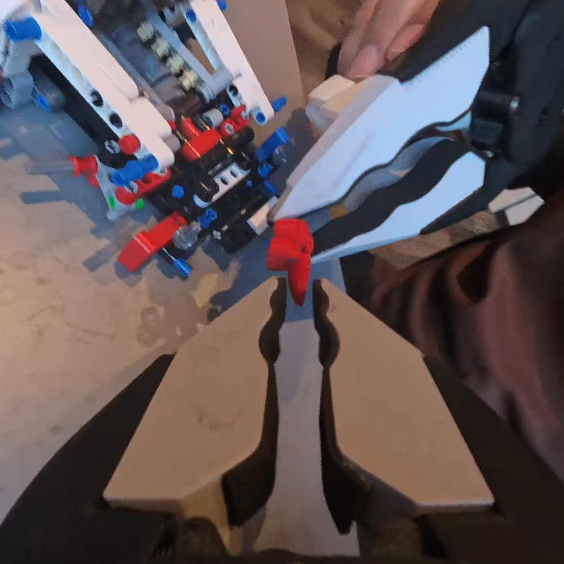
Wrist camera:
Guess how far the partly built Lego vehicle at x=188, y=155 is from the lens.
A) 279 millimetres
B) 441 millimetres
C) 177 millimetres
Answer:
C
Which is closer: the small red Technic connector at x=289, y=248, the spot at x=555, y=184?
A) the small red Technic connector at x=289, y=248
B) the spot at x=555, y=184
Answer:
A
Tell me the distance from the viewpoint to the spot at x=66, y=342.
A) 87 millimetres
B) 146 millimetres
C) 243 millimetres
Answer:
B
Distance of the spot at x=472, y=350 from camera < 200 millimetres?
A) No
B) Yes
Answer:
A
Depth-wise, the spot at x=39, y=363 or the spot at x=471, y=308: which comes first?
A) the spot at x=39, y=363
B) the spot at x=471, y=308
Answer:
A
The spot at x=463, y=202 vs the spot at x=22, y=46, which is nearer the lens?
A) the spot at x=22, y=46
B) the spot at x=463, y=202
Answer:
A
